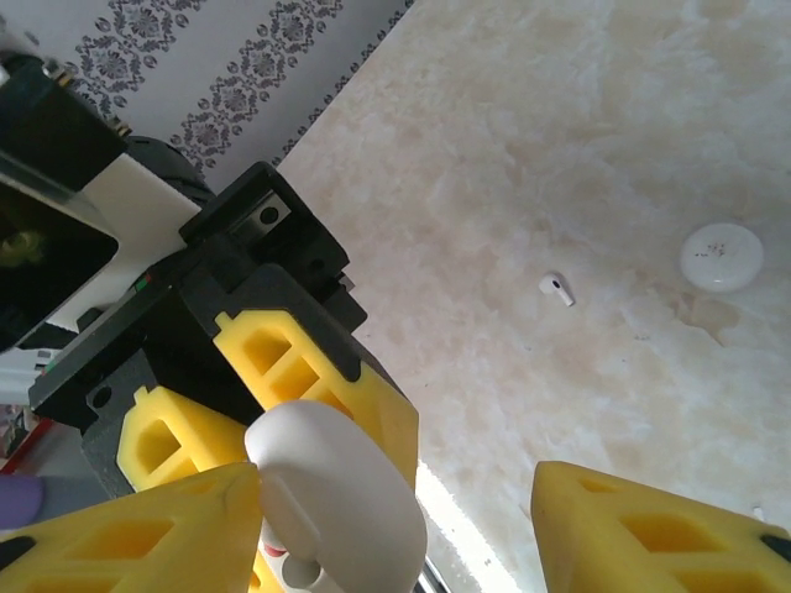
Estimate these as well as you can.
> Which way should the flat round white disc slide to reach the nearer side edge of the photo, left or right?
Right
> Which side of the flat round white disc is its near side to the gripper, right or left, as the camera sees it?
Left
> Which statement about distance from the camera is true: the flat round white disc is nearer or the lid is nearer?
The lid is nearer
